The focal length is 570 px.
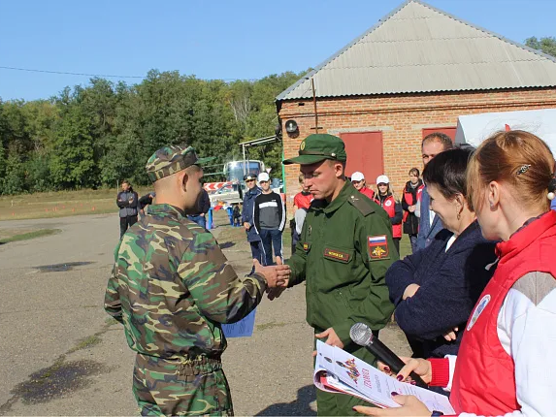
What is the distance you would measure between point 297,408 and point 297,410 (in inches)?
1.5

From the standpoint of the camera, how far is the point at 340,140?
3.48 metres

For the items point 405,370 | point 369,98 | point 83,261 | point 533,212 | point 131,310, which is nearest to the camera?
point 533,212

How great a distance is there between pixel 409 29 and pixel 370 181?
21.8ft

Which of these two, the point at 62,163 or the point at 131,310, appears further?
the point at 62,163

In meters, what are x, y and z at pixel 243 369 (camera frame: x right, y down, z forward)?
(-0.35, 1.62, 5.76)

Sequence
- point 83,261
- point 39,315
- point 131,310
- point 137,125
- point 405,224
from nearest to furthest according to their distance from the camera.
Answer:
point 131,310 → point 39,315 → point 405,224 → point 83,261 → point 137,125

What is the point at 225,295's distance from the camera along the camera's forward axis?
260 cm

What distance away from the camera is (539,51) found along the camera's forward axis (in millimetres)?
20600

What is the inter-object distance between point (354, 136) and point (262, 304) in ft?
39.0

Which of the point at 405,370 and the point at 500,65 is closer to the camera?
the point at 405,370

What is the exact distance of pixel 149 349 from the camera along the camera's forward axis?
265 cm

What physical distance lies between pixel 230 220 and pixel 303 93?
839 cm

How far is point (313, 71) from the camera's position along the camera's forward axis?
2033 centimetres

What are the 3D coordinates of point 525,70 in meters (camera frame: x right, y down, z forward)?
(8.62, -4.82, 19.81)

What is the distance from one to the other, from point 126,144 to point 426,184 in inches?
2805

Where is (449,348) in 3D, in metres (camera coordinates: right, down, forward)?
(0.71, 0.58, 2.36)

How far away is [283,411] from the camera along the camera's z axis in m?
4.66

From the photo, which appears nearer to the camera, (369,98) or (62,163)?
(369,98)

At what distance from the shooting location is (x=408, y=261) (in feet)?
9.11

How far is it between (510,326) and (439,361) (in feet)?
2.81

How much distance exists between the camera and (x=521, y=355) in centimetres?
136

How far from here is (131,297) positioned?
267 centimetres
